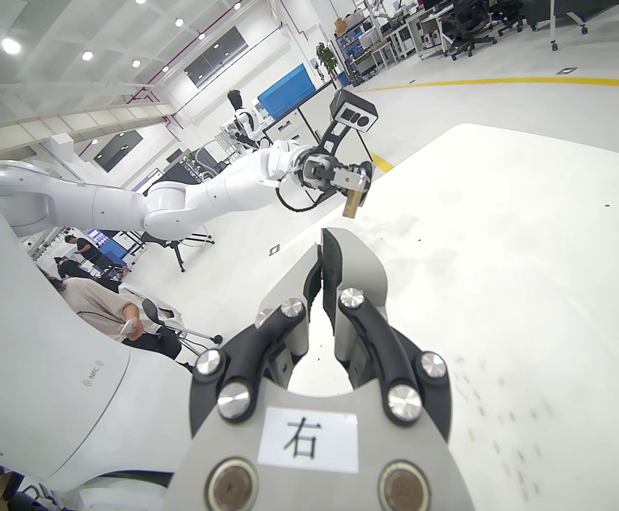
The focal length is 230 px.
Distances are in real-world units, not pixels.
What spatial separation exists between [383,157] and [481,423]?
262.5 cm

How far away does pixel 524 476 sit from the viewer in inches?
6.19

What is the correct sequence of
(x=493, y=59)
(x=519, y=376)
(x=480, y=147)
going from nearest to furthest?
(x=519, y=376)
(x=480, y=147)
(x=493, y=59)

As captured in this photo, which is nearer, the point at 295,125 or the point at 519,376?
the point at 519,376

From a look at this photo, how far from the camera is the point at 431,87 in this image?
10.435ft

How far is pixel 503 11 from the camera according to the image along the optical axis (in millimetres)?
2946

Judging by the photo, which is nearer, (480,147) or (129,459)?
(129,459)

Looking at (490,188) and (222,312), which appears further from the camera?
(222,312)

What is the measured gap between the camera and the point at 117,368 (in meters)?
0.339

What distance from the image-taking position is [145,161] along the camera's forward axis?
540.8 centimetres

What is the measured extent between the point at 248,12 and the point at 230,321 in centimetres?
666.6

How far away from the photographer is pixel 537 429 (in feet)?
0.565

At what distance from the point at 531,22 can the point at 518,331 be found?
4.444 meters

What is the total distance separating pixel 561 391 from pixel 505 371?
4.3 cm

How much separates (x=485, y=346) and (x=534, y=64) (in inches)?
128.33

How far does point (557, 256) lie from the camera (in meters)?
0.255

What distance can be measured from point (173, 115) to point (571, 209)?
7.174 m

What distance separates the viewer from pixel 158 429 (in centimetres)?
33.6

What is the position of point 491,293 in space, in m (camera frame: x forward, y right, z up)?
(0.272, 0.209, -0.058)

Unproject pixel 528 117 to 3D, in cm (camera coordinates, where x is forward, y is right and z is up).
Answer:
(160.5, 154.6, 92.2)

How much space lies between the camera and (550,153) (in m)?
0.354

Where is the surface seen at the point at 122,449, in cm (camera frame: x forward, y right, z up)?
(29.2, -27.8, -29.4)

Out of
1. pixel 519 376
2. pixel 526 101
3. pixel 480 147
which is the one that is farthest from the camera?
pixel 526 101
